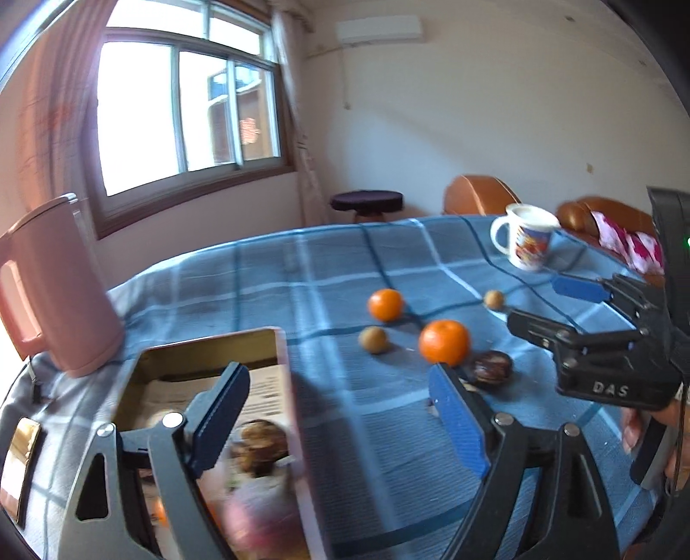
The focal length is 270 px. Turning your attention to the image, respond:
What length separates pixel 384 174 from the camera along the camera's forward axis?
7.413 feet

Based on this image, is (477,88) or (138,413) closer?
(138,413)

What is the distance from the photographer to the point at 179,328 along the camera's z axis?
299mm

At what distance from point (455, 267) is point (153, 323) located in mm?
464

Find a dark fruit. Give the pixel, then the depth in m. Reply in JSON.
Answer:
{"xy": [259, 444], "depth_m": 0.142}

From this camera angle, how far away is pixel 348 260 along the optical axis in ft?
1.267

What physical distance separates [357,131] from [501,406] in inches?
99.48

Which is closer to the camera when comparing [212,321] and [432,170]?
[212,321]

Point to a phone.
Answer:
(22,461)

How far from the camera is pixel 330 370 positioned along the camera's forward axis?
23.1cm

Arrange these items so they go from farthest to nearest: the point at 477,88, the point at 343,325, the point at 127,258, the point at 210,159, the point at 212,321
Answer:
the point at 477,88 > the point at 210,159 > the point at 127,258 > the point at 212,321 > the point at 343,325

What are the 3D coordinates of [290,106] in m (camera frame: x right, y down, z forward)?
(-0.400, -1.622, 1.819)

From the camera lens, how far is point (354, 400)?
19.9cm

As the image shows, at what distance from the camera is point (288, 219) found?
2.166 meters

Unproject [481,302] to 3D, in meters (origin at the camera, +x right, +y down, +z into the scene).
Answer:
(0.185, 0.010, 0.303)

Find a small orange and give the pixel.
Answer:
[160, 515]

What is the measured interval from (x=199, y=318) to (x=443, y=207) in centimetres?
208.3

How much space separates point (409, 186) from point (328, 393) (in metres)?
2.414

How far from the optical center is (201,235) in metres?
1.281

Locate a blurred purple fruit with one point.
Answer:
[263, 517]

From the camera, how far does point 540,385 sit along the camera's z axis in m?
0.173

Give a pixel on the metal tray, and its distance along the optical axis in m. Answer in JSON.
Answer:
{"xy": [207, 349], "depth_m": 0.215}
